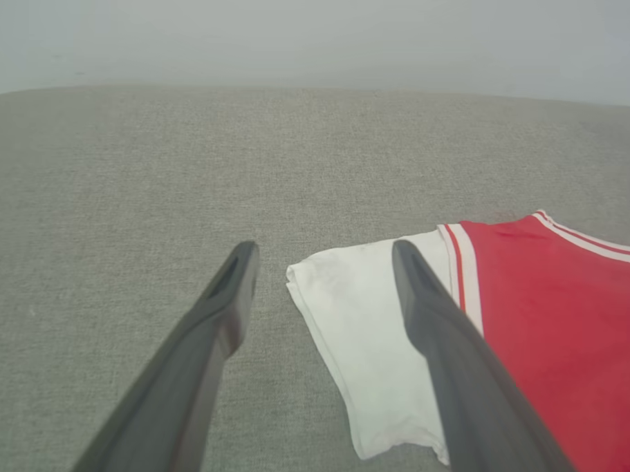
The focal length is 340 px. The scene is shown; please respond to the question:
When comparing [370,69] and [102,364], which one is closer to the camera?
[102,364]

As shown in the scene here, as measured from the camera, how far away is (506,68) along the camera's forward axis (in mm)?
563

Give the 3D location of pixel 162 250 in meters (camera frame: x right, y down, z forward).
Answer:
(-0.105, 0.010, 0.240)

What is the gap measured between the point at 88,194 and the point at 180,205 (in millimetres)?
73

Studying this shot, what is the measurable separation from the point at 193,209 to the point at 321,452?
0.604 ft

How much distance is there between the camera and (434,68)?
0.559 metres

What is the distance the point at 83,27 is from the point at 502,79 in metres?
0.682

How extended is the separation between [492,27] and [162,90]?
497 mm

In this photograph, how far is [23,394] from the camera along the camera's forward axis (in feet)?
0.613

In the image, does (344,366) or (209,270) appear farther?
(209,270)

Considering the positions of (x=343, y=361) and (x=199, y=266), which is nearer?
(x=343, y=361)

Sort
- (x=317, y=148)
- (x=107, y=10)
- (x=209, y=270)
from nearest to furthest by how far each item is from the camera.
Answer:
(x=209, y=270) < (x=317, y=148) < (x=107, y=10)

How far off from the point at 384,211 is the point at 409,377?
125 mm

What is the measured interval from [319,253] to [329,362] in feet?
0.240

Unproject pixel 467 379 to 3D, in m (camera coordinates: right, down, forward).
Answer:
(0.029, 0.027, 0.062)

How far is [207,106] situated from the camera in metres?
0.356

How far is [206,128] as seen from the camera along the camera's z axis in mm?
326

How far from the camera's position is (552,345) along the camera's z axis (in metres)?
0.207

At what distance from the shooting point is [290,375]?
19.8cm

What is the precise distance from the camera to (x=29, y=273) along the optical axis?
0.228 meters

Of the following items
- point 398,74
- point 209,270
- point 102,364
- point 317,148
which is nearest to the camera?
point 102,364

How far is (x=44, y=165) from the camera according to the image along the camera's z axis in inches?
11.27

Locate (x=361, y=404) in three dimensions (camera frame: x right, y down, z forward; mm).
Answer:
(26, 95, 191)
